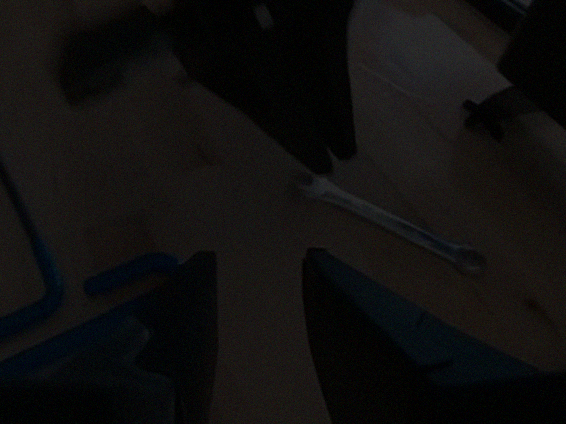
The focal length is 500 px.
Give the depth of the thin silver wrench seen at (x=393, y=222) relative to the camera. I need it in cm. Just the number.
27.5
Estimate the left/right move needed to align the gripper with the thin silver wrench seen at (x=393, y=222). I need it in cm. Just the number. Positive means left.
-8.7
